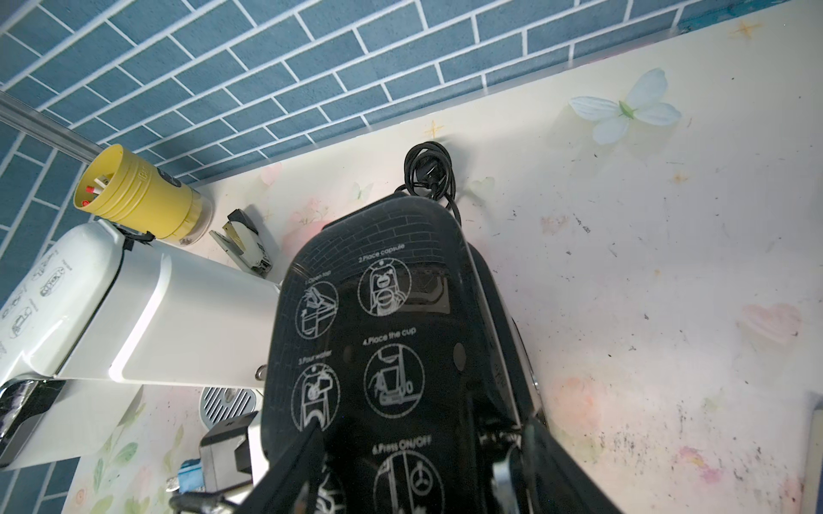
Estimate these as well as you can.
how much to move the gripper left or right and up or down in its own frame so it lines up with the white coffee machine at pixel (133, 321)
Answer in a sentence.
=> It's 23 cm left and 5 cm down in the gripper's frame.
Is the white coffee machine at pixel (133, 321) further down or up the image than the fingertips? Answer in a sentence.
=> The white coffee machine at pixel (133, 321) is further up in the image.
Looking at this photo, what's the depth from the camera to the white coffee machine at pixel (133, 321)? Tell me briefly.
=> Close to 23 cm.
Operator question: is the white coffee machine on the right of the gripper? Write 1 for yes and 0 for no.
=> 0
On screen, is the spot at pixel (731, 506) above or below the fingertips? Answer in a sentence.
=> In the image, the spot at pixel (731, 506) is below the fingertips.
